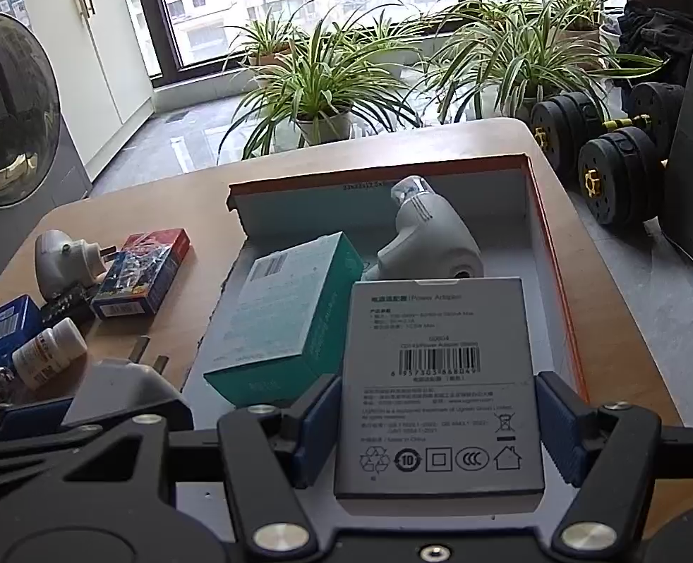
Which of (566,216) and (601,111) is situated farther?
(601,111)

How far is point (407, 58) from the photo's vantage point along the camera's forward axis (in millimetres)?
1579

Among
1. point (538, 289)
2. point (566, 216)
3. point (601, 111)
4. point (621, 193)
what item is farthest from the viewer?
point (601, 111)

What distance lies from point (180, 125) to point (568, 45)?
4.429 ft

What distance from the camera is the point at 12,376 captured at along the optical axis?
0.34 m

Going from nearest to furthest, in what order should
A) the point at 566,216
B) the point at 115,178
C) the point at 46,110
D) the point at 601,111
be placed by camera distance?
the point at 566,216 → the point at 601,111 → the point at 46,110 → the point at 115,178

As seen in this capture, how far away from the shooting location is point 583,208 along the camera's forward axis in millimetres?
947

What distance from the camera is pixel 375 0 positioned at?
5.654 feet

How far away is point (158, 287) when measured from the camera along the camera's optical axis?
0.39 metres

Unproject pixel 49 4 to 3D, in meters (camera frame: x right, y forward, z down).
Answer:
(-0.939, 1.241, -0.798)

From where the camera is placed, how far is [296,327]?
264 millimetres

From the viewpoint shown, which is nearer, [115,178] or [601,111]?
[601,111]

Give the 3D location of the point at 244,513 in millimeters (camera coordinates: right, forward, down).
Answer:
(-15, 65, 31)

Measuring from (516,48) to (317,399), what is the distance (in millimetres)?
1195

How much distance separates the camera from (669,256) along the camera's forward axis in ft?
2.63

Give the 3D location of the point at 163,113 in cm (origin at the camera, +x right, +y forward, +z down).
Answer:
(-75.7, 196.1, -65.8)

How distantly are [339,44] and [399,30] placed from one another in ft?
1.25

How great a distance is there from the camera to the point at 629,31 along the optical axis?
1137mm

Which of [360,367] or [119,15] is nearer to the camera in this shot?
[360,367]

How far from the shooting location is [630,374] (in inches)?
9.52

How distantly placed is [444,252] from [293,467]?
0.659 ft

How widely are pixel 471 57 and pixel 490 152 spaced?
2.493 ft

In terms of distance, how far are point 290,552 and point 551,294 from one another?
236 mm
